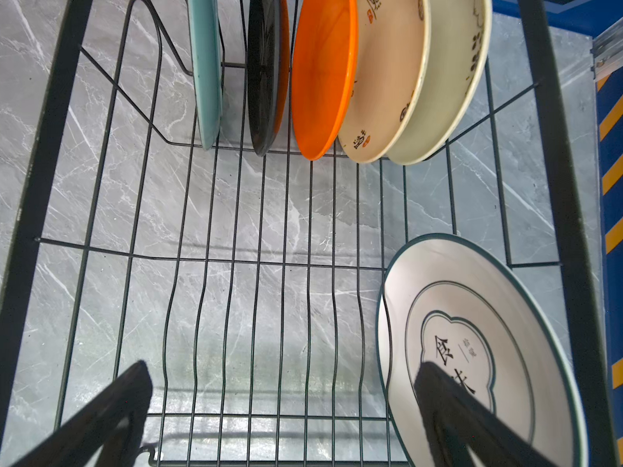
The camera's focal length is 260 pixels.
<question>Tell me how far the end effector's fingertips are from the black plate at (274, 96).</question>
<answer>Roughly 17.4 centimetres.</answer>
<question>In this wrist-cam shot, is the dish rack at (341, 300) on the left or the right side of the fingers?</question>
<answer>Right for the dish rack.</answer>
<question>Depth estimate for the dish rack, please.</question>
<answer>28.9 centimetres or so.</answer>
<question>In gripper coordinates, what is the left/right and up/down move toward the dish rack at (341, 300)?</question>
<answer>It's 6.3 centimetres right and 11.1 centimetres down.</answer>
